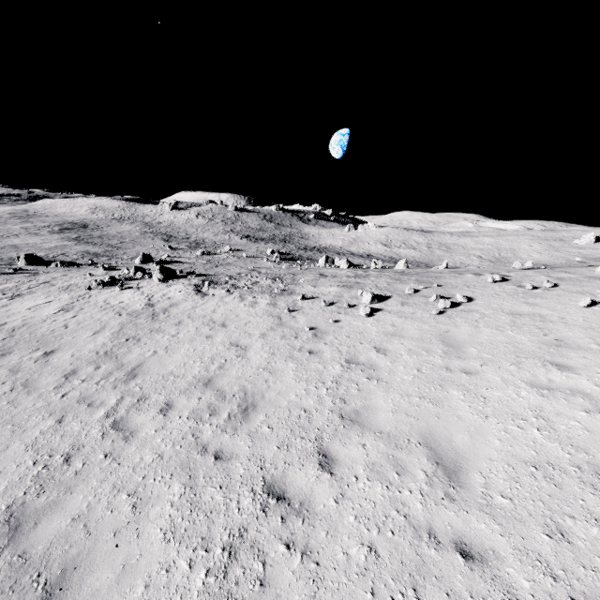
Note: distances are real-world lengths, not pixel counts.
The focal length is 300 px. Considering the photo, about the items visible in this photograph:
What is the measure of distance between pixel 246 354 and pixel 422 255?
61.5 meters

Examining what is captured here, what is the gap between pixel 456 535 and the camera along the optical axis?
161 inches

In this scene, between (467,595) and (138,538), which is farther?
(138,538)

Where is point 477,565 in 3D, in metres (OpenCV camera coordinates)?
(2.23, 3.33, 3.76)

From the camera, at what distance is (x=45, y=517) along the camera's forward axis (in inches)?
190

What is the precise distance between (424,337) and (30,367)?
489 inches

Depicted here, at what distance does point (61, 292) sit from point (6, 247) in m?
33.1

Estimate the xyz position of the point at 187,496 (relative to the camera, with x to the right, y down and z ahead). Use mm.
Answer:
(-1889, 3284, 5016)

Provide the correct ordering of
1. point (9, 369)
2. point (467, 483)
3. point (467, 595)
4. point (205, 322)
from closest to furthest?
point (467, 595)
point (467, 483)
point (9, 369)
point (205, 322)

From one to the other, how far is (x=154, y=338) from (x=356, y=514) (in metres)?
9.40

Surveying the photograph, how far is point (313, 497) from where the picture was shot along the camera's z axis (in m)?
4.80

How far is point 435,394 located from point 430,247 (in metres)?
70.4

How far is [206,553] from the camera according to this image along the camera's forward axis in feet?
13.7

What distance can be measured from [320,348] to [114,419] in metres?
5.63

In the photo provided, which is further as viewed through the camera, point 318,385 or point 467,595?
point 318,385

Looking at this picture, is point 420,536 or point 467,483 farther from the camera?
point 467,483

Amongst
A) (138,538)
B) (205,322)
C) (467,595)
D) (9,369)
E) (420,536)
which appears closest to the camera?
(467,595)

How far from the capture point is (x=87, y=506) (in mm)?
4992

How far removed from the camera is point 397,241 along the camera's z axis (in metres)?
76.8

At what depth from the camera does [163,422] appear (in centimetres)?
678

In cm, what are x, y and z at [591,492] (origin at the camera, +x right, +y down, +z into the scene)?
(429, 284, 442)

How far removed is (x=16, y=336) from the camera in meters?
12.1

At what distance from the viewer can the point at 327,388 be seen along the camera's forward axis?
7.41 m
